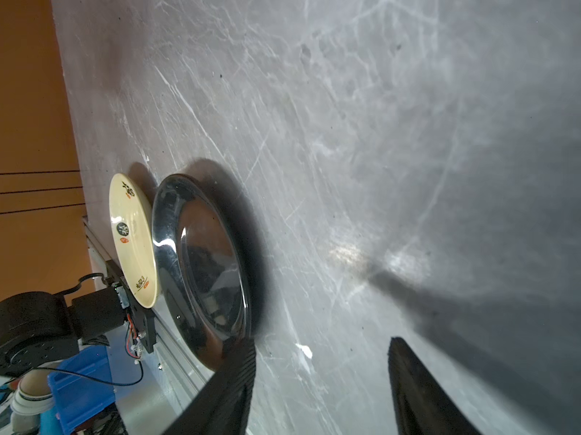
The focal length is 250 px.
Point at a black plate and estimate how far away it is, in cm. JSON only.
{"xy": [196, 257], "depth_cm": 21.6}
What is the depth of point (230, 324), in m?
0.19
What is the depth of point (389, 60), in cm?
9.5
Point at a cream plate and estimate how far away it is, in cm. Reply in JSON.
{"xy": [129, 206], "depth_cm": 31.9}
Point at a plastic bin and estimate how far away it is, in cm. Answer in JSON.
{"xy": [83, 396], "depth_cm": 67.3}
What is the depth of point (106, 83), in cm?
31.1
